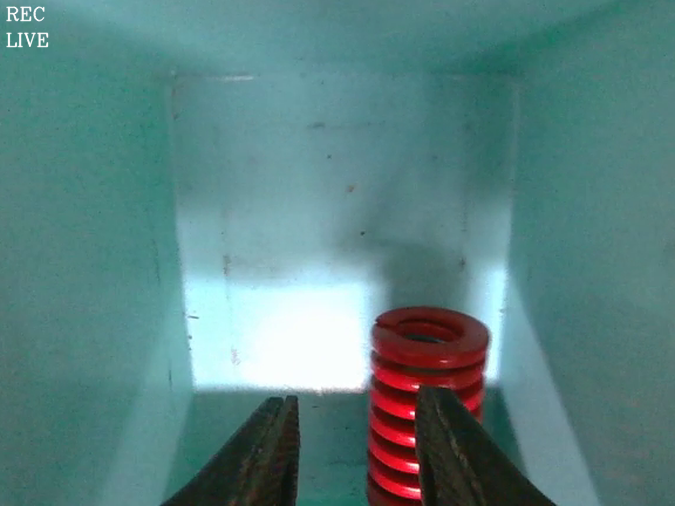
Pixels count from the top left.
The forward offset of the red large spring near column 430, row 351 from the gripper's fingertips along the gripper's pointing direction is 1.5cm.
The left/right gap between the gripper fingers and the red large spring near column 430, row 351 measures 1.9cm right.
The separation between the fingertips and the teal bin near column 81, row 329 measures 5.5cm.
